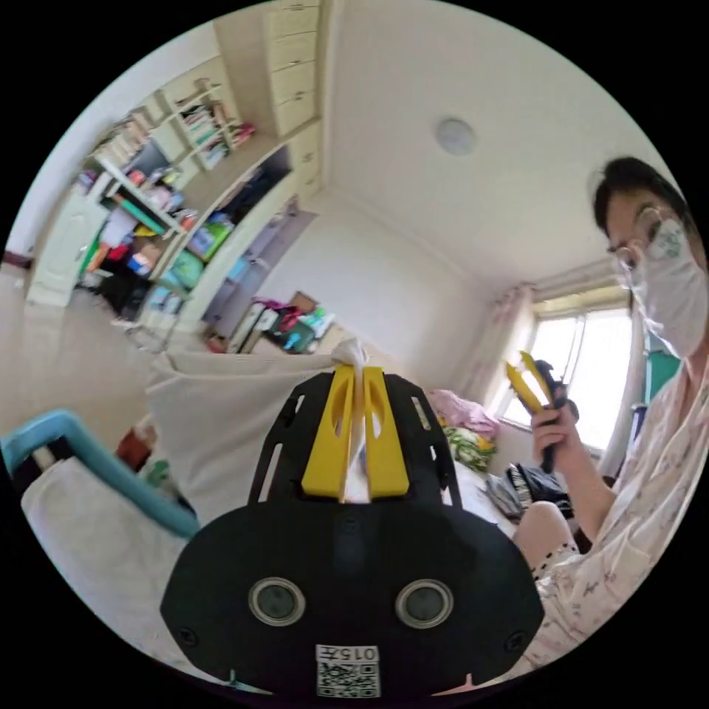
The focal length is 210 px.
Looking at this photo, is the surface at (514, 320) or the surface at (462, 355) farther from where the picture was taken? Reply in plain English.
Checking the surface at (514, 320) against the surface at (462, 355), the farther from the camera turns out to be the surface at (462, 355).
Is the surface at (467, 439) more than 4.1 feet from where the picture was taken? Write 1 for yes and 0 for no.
1
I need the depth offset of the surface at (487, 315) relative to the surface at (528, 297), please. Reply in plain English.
Compared with the surface at (528, 297), the surface at (487, 315) is farther from the lens by 3.0 feet.
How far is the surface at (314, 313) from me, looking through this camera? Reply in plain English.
The surface at (314, 313) appears at a camera distance of 9.0 feet.
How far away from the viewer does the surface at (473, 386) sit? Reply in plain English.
The camera is separated from the surface at (473, 386) by 8.9 feet.
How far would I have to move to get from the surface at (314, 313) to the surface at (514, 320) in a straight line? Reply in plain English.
In the real scene, the surface at (314, 313) and the surface at (514, 320) are separated by 9.4 feet, point to point.
